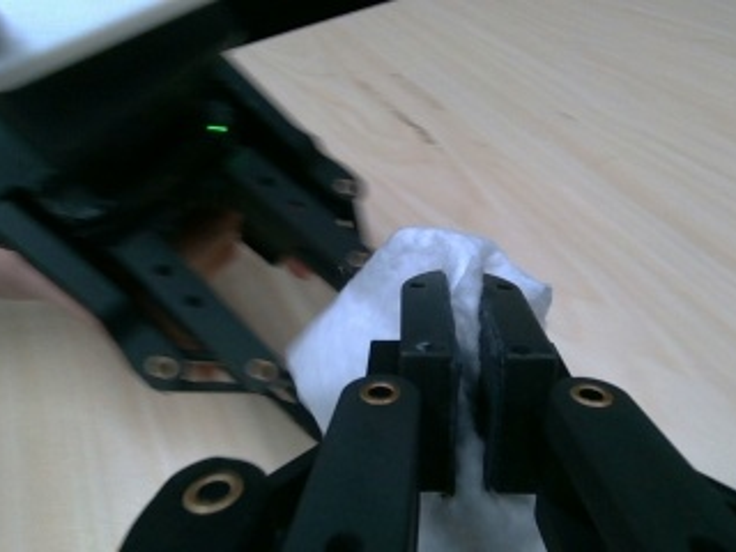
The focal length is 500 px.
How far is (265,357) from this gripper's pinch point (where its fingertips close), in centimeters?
4.5

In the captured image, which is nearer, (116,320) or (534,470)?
(534,470)

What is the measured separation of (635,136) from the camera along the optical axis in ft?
0.892

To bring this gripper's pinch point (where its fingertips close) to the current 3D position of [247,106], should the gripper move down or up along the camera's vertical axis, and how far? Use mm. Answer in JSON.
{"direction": "up", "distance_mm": 54}

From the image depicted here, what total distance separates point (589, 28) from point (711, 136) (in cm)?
15.2

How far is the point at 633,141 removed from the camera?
270mm

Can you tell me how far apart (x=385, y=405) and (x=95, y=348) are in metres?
0.195

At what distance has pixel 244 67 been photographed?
380 millimetres

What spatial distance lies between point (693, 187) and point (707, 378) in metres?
0.113

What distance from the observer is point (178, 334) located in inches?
5.00

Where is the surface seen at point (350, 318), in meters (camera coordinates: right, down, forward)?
(-0.003, 0.008, 0.093)

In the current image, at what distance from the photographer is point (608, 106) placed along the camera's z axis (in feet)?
0.965

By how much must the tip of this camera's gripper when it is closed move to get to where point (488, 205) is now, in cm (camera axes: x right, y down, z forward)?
(4.4, -4.2, 13.7)

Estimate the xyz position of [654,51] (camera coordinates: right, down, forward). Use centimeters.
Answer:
(20.0, -15.7, 33.2)

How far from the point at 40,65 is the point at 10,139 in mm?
38

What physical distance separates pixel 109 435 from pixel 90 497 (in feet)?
0.072

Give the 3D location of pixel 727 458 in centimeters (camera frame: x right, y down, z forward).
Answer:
(11.9, 6.0, 15.5)

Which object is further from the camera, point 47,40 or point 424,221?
point 424,221

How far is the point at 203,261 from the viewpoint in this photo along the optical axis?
16.3 cm

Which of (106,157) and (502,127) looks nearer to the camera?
(106,157)

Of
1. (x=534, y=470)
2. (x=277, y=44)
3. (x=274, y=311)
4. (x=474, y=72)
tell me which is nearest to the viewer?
(x=534, y=470)

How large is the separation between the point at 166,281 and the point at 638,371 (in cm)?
16.3

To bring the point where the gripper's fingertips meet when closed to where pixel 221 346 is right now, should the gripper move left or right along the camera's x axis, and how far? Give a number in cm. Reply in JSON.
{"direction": "left", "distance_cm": 5.2}

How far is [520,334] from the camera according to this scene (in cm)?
7.5

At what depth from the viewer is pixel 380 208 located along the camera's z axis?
257mm

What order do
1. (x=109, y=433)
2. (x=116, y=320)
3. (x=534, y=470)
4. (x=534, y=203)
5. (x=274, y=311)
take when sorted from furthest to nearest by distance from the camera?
(x=534, y=203) > (x=274, y=311) > (x=109, y=433) > (x=116, y=320) > (x=534, y=470)

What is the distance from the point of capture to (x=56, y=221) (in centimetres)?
12.4
